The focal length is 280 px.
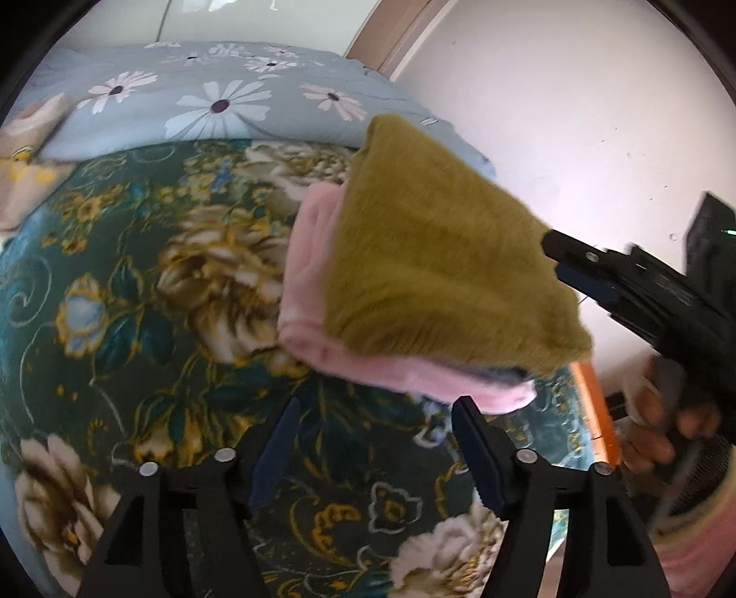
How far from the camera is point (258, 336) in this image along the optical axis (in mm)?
240

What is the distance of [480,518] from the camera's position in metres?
0.241

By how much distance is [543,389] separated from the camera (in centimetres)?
38.9

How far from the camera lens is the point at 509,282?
0.623 ft

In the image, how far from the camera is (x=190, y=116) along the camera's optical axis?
0.267 metres

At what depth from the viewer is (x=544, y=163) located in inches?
41.65

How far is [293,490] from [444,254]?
0.662 ft

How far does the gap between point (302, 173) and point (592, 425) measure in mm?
736

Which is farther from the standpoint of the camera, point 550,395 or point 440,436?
point 550,395

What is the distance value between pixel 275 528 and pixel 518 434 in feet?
1.022

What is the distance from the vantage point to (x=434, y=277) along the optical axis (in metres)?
0.140

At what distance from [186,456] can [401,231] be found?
0.716 ft

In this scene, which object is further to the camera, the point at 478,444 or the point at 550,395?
the point at 550,395

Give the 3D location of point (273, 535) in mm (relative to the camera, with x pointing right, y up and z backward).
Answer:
(-75, -165, -160)

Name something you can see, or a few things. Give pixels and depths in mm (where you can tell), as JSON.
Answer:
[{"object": "dark teal bedspread", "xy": [138, 285], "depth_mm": 198}, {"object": "folded pink garment", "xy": [313, 285], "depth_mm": 217}, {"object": "folded mustard-yellow knitted sweater", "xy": [433, 258], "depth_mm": 148}, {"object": "pink sleeve", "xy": [699, 548]}]

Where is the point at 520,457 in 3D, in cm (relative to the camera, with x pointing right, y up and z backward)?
(4.4, -4.1, -6.8)

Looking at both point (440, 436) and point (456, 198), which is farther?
point (440, 436)

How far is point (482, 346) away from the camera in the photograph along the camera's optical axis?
0.480 feet
